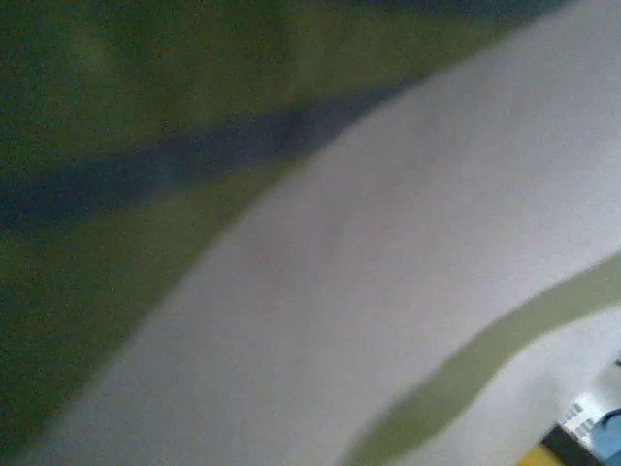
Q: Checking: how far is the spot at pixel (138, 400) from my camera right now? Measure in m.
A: 0.069
